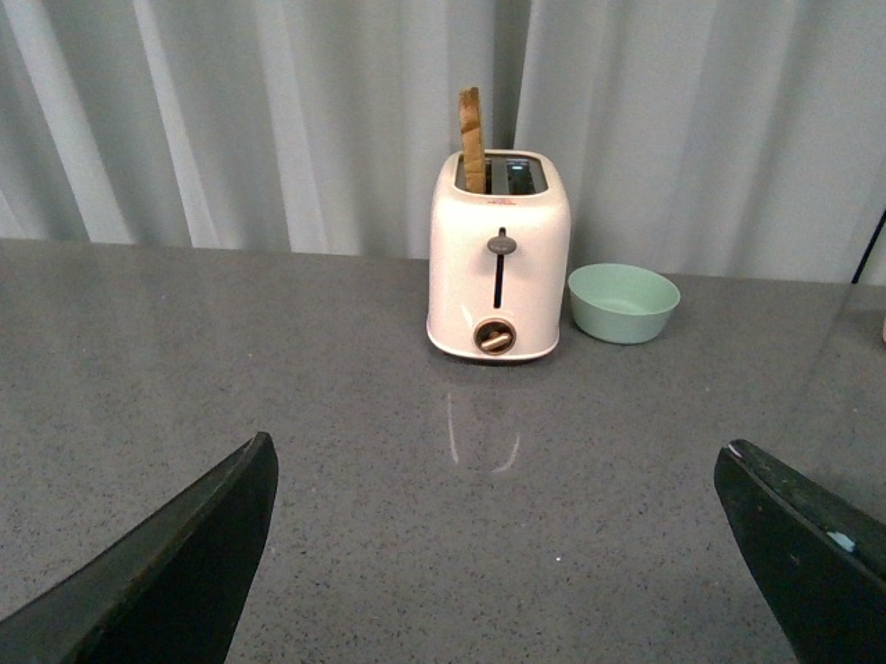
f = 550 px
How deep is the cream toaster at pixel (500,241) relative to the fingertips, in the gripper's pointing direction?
About 36.2 cm

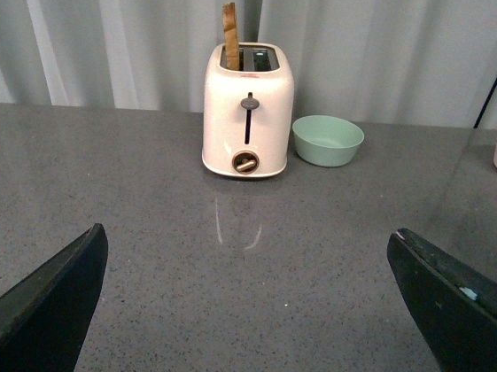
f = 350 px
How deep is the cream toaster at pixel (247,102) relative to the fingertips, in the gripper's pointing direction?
About 35.8 cm

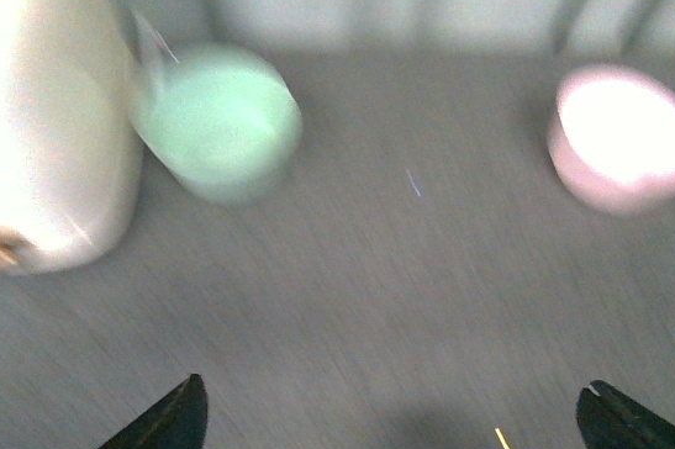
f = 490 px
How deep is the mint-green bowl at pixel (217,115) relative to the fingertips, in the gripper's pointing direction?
About 35.7 cm

